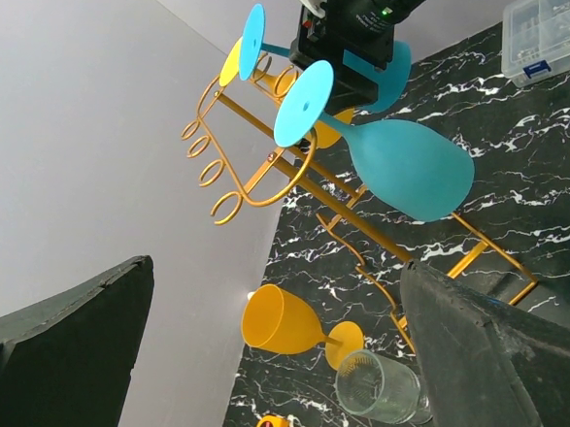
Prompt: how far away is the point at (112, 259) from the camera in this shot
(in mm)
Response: It's roughly 698 millimetres from the lens.

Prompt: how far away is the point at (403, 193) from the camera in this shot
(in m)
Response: The point at (403, 193) sits about 0.370 metres away.

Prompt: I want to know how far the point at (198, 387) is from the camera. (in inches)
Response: The point at (198, 387) sits about 29.8 inches away.

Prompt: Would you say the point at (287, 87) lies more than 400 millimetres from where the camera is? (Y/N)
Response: Y

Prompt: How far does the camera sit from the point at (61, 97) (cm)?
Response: The depth is 68.3 centimetres.

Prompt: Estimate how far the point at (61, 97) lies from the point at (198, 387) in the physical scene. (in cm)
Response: roughly 55.4 centimetres

